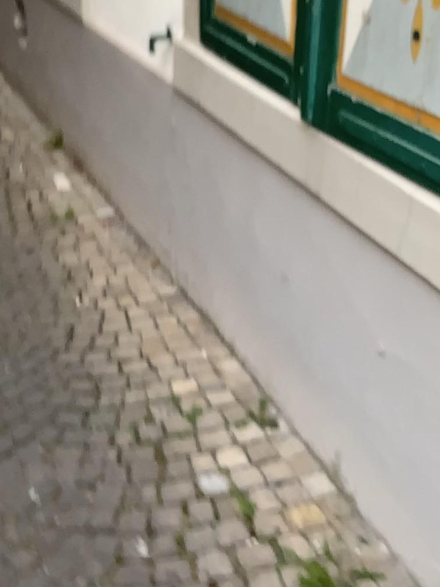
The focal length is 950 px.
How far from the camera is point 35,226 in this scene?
384 centimetres

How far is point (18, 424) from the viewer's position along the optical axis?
259 centimetres

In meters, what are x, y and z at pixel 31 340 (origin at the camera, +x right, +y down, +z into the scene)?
(-0.60, 0.15, 2.99)

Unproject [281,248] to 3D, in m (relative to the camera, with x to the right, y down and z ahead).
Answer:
(0.16, -0.11, 2.40)

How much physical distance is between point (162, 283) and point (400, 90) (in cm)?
165

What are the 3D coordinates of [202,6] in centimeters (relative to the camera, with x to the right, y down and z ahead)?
(-5, -81, 265)

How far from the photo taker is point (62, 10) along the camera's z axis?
4.29m

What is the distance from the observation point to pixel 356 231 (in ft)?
6.61

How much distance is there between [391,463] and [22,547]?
33.3 inches

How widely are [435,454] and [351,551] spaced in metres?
0.37

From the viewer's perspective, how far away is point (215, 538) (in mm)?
2163

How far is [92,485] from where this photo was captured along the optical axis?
7.70 feet

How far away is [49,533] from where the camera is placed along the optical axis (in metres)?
2.20

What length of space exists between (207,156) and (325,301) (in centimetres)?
81

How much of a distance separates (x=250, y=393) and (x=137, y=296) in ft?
2.37

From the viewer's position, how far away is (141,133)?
344 cm

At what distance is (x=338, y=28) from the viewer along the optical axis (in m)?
1.95
